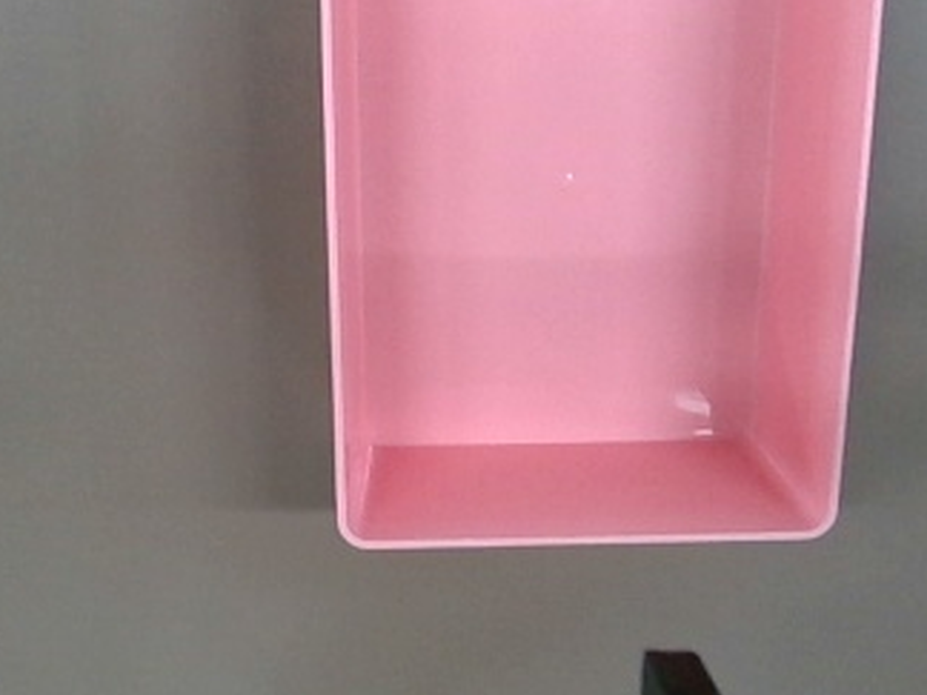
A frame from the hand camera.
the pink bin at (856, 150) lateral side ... right
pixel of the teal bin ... Teal bin not found
